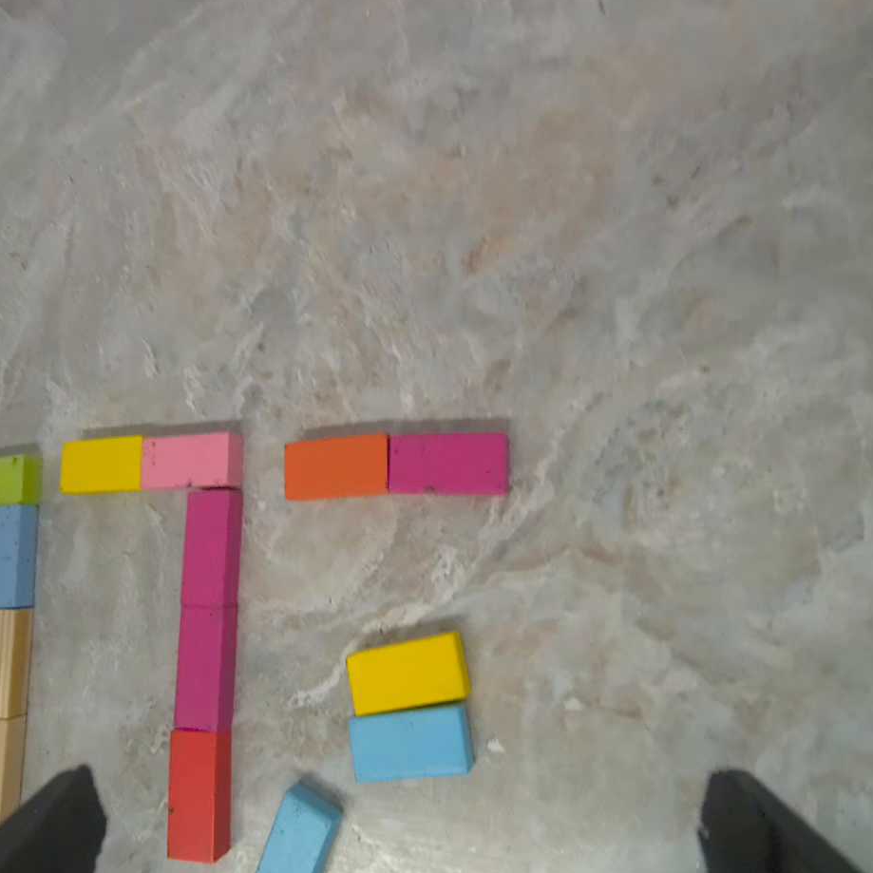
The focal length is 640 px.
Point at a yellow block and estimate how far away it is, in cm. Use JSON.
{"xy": [411, 673], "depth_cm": 31.4}
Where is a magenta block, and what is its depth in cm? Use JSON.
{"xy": [437, 464], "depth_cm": 32.6}
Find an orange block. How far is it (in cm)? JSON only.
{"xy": [330, 468], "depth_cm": 34.2}
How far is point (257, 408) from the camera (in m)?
0.38
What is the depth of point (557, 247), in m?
0.34
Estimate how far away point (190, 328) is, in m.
0.40
